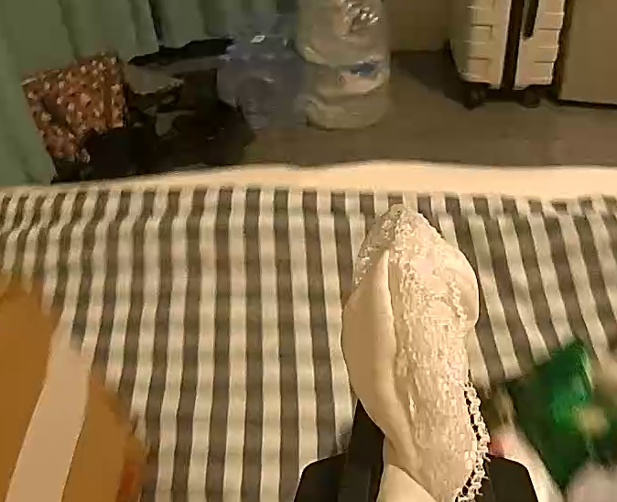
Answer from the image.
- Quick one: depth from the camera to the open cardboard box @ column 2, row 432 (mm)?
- 158 millimetres
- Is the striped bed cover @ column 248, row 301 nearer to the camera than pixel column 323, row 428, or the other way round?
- pixel column 323, row 428
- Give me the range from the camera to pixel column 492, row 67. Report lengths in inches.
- 59 inches
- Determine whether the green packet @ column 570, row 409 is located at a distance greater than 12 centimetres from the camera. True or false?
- true
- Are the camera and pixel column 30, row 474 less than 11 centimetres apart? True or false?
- false
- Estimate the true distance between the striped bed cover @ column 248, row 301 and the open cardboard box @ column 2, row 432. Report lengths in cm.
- 19 centimetres
